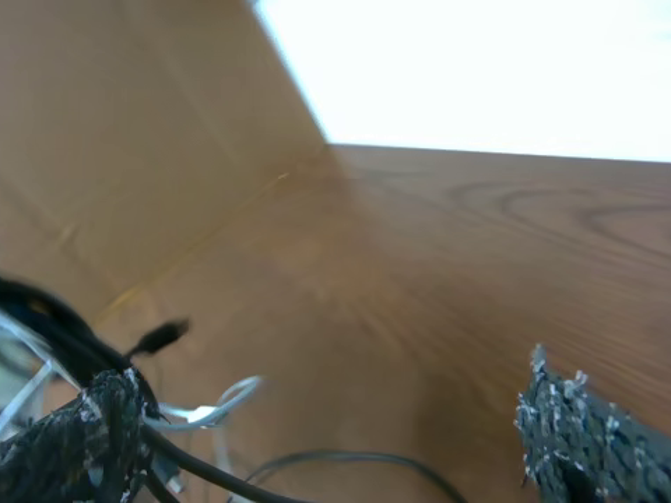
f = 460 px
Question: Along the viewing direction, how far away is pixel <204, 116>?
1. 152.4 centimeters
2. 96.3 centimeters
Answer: 2.

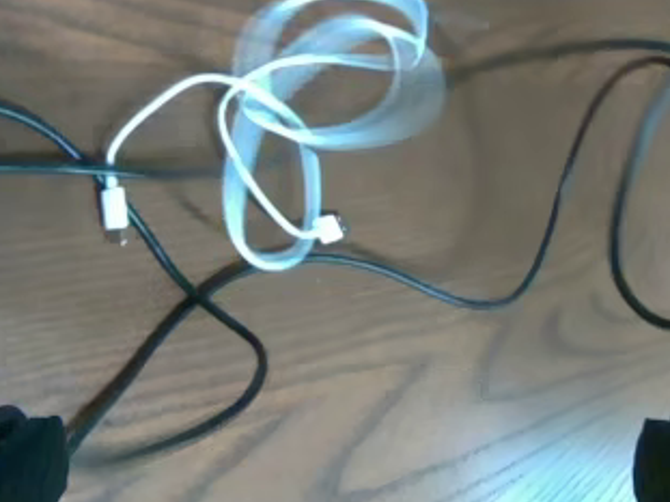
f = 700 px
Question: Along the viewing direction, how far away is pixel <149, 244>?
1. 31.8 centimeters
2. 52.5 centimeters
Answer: 1.

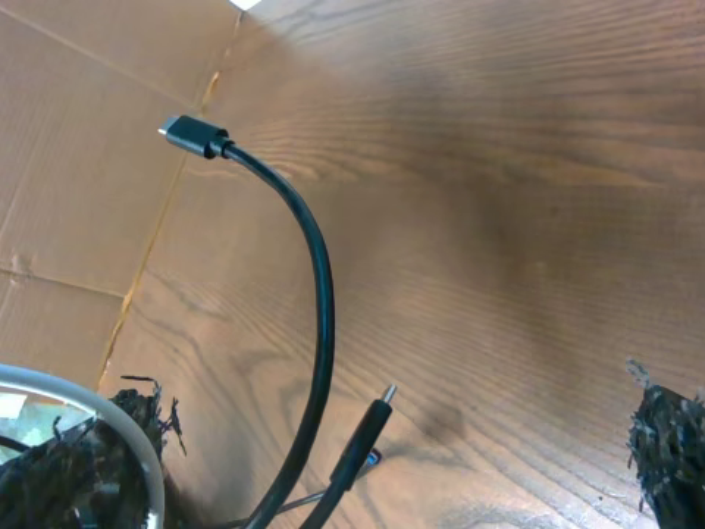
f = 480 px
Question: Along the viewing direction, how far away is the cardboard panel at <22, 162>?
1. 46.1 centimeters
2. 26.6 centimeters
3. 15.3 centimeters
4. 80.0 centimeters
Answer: 4.

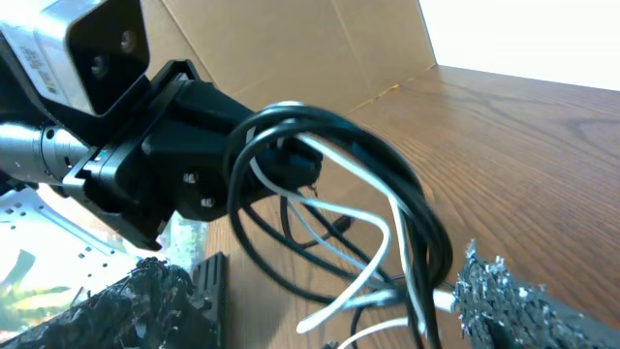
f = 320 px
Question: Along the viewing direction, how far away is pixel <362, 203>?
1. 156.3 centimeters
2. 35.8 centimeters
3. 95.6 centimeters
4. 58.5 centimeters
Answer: 4.

